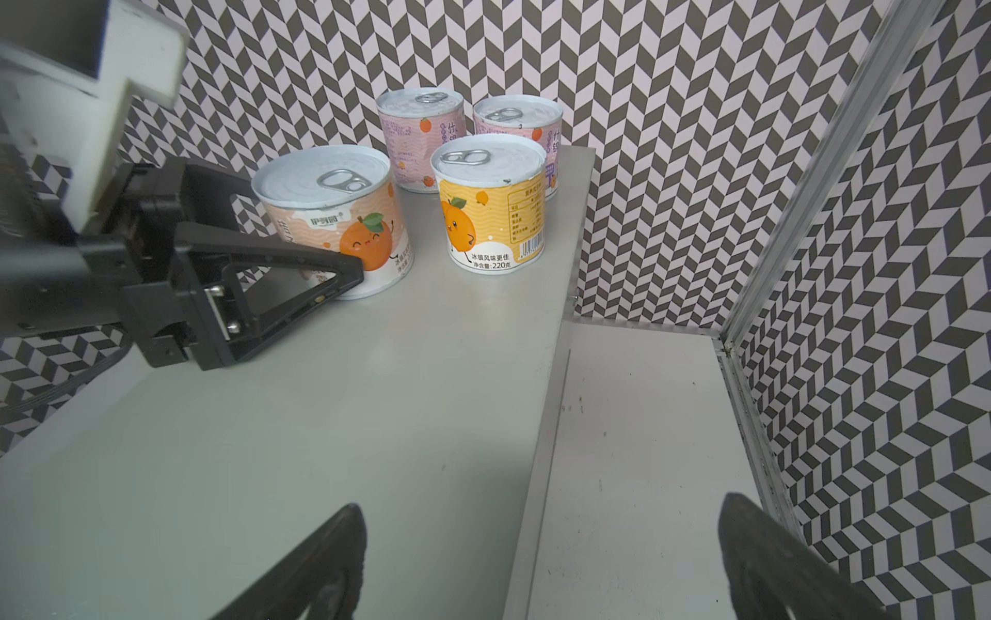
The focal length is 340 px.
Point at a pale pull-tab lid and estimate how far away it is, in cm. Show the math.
Pixel: (469, 158)
Endpoints: (440, 157), (491, 157)
Span in the image = 491 − 440 = 51 px
True span ≈ 3.4 cm
Depth = focal length × true span ÷ span in the image = 340 × 3.4 ÷ 51 = 22.7 cm
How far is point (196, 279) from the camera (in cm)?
15.5
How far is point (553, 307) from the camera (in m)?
0.22
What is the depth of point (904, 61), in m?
0.38
